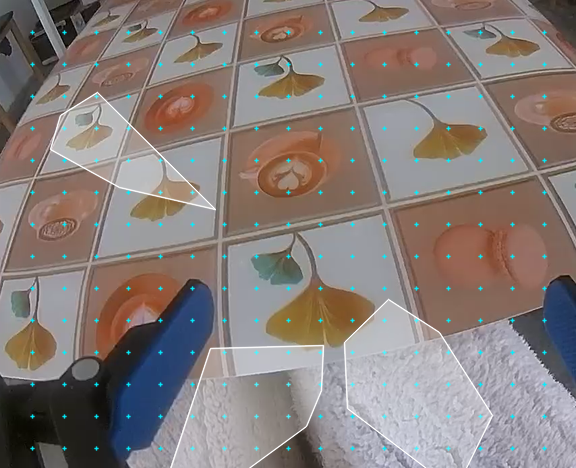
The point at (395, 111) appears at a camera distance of 283 millimeters.
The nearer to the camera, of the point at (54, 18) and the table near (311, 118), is the table near (311, 118).
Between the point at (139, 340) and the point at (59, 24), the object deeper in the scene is the point at (59, 24).
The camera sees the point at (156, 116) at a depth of 349 millimeters.
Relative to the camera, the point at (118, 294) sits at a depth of 246 millimeters.
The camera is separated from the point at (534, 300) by 181 millimeters.
